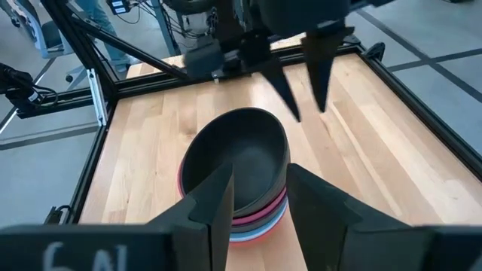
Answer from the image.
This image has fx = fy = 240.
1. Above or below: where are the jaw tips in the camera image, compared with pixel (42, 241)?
Above.
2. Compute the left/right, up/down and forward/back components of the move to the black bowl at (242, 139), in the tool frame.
Left: 0.009 m, down: 0.078 m, forward: 0.237 m.
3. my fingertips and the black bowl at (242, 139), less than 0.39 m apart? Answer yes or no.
Yes.
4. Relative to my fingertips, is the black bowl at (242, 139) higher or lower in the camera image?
Higher.
